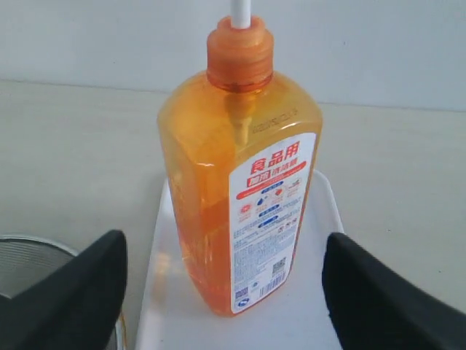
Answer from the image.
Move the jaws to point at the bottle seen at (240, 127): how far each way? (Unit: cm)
0.6 centimetres to the right, then 2.3 centimetres up
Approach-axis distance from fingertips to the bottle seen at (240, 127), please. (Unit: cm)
7.7 centimetres
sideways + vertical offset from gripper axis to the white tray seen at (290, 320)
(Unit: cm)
5.3 centimetres to the right, then 16.9 centimetres down
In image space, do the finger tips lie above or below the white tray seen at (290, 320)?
above
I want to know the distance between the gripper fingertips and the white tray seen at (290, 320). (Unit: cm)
22.9 centimetres
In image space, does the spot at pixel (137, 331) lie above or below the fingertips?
below
